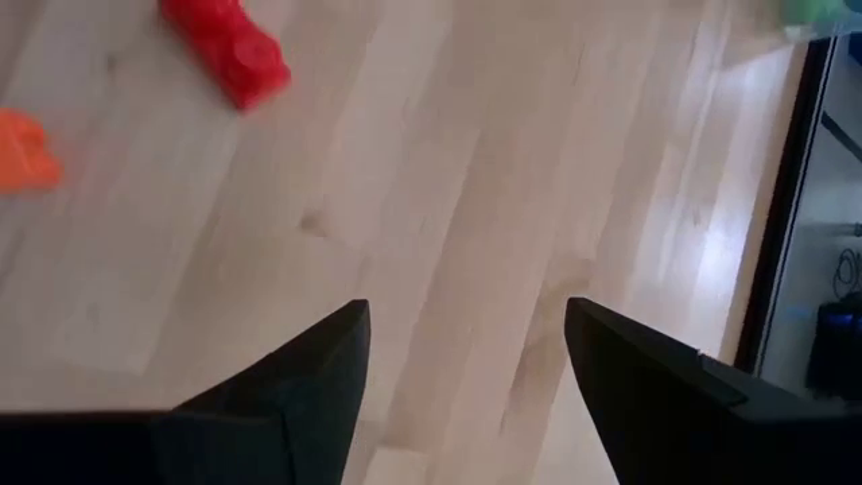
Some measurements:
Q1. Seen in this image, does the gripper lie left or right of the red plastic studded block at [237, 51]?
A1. right

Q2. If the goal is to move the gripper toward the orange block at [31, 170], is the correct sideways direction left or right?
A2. left

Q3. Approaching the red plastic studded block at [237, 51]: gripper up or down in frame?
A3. up

